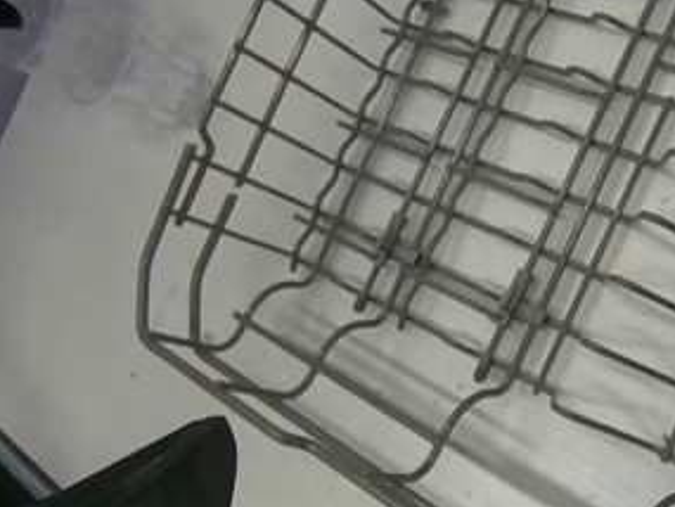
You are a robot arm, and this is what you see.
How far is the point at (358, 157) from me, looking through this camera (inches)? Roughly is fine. Roughly 21 in
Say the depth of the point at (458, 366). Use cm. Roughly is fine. Roughly 46 cm
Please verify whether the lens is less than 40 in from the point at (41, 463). Yes
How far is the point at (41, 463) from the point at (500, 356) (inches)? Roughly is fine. Roughly 14 in
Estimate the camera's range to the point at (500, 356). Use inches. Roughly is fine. Roughly 17 in
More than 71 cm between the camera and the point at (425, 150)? No
